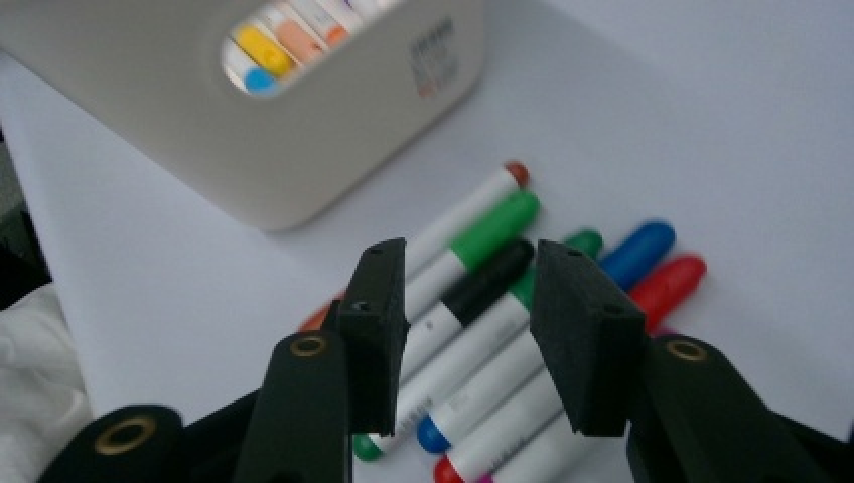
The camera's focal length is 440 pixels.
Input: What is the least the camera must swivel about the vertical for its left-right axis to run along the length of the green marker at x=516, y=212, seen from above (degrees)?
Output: 38
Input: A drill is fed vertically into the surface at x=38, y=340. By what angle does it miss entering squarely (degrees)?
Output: 4
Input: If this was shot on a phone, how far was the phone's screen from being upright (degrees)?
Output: 63
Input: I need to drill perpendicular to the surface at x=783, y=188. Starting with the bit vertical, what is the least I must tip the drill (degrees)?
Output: 0
